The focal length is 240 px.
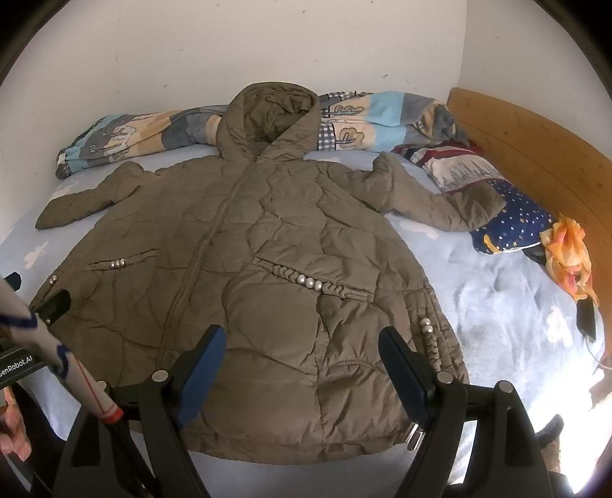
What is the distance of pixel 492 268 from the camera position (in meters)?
0.349

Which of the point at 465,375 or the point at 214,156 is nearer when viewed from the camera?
the point at 465,375

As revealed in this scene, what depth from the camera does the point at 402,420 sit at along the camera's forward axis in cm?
14.7

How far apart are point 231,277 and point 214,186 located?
0.253 m

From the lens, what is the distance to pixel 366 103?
676 mm

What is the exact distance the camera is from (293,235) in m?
0.306

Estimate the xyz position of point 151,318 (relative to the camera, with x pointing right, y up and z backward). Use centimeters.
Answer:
(-15.1, -5.5, -19.5)

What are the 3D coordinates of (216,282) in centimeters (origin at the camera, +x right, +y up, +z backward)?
(-9.0, -2.0, -23.6)

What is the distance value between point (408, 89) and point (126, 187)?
52.32 inches

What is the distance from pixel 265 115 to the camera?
0.565m

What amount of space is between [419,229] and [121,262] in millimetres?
494

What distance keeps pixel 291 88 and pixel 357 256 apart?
570 mm

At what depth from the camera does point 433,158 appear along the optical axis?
26.20 inches

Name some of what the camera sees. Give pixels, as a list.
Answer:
- star-patterned navy pillow (524,222)

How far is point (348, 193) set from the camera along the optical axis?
0.421 m

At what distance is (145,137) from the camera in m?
0.623

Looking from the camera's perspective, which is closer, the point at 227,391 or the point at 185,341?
the point at 227,391

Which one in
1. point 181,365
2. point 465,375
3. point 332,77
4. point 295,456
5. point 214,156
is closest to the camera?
point 181,365
